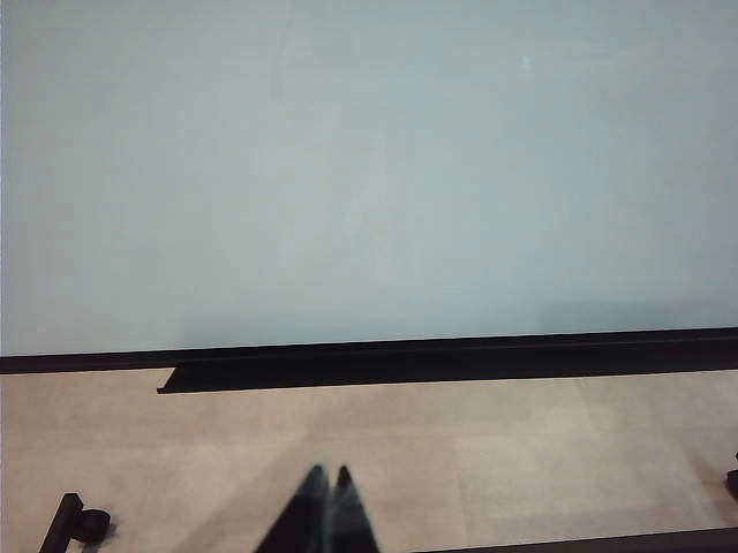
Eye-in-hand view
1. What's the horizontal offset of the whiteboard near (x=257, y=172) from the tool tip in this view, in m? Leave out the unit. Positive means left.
+0.071
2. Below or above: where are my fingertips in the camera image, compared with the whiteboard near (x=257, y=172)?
below
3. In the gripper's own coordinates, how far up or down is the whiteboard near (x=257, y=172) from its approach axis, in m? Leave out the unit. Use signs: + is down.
+0.025
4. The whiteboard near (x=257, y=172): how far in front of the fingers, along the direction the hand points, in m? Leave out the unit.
0.263
